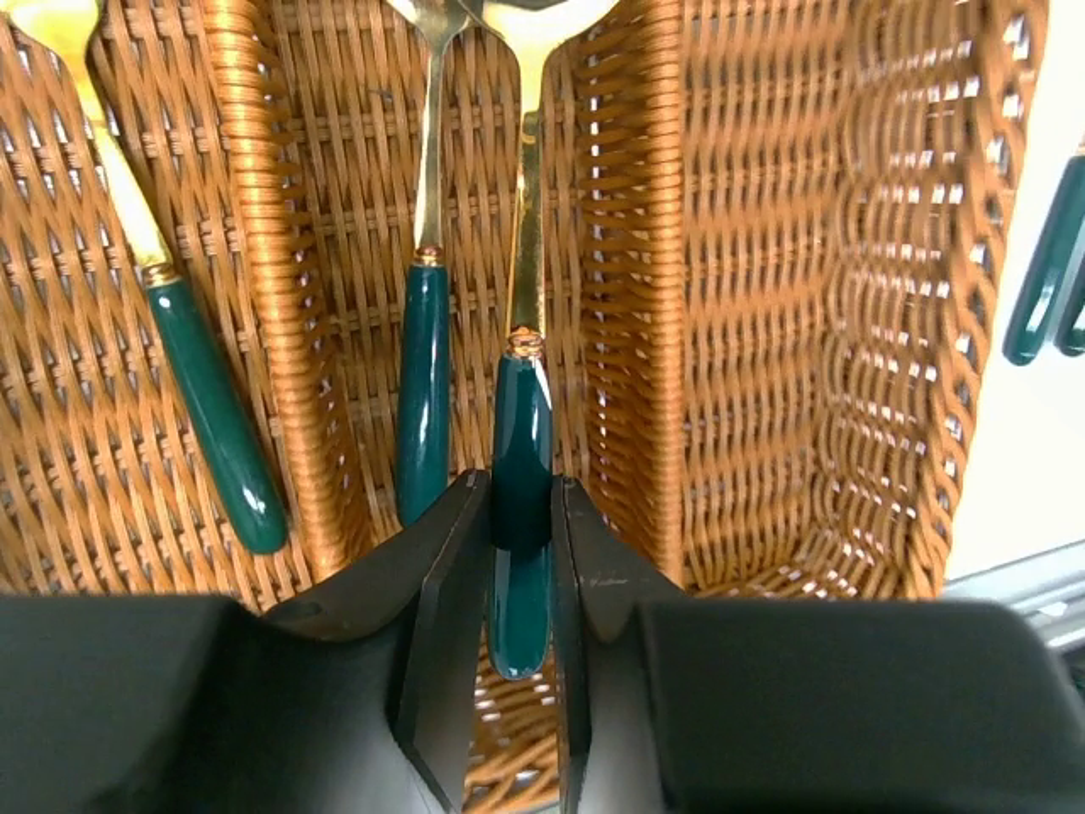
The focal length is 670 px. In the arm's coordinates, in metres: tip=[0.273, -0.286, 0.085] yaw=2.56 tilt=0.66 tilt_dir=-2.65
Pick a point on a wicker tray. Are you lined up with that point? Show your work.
Wicker tray: pixel (782, 177)
Going straight down, the gripper lands at: (515, 487)
Offset right in the picture ≈ 0.109 m
Offset up in the picture ≈ 0.069 m
Picture right, in the arm's axes = (cos(yaw), sin(yaw)) = (cos(2.56), sin(2.56)) = (-0.836, 0.549)
Picture up, in the arm's axes = (-sin(yaw), cos(yaw)) = (-0.549, -0.836)
Move = offset right × picture right + offset up × picture up = 0.109 × (-0.836, 0.549) + 0.069 × (-0.549, -0.836) = (-0.129, 0.002) m
New position = tip + move = (0.273, -0.286) + (-0.129, 0.002) = (0.144, -0.284) m
Length of the move = √((-0.129)² + 0.002²) = 0.129 m
Lined up (within 0.02 m)? 0.129 ≥ 0.02, so no
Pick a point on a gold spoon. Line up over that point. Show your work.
Gold spoon: pixel (428, 355)
Going straight down, the gripper lands at: (515, 487)
Offset right in the picture ≈ -0.010 m
Offset up in the picture ≈ 0.021 m
Picture right, in the arm's axes = (cos(yaw), sin(yaw)) = (cos(2.56), sin(2.56)) = (-0.836, 0.549)
Picture up, in the arm's axes = (-sin(yaw), cos(yaw)) = (-0.549, -0.836)
Move = offset right × picture right + offset up × picture up = -0.010 × (-0.836, 0.549) + 0.021 × (-0.549, -0.836) = (-0.003, -0.023) m
New position = tip + move = (0.273, -0.286) + (-0.003, -0.023) = (0.270, -0.309) m
Length of the move = √((-0.003)² + (-0.023)²) = 0.023 m
Lined up before moving (within 0.02 m)? 0.023 ≥ 0.02, so no
